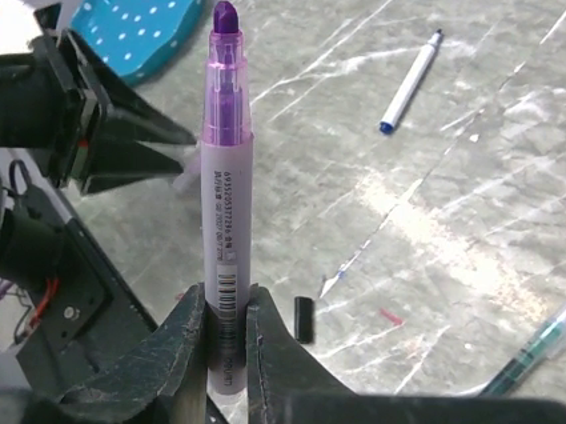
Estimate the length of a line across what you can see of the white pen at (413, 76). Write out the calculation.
Physical span ≈ 8.8 cm
Edge pixels: (383, 133), (439, 29)
Span in the image = √((439 − 383)² + (133 − 29)²) = 118 px
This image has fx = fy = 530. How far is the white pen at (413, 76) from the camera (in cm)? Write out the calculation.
Distance from the camera = focal length × physical span ÷ span in the image = 530 × 8.8 ÷ 118 = 39.5 cm
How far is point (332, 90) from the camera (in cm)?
41.7
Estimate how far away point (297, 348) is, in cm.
9.7
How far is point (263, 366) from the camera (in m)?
0.088
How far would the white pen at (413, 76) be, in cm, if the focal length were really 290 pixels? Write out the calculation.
Distance from the camera = focal length × physical span ÷ span in the image = 290 × 8.8 ÷ 118 = 21.6 cm
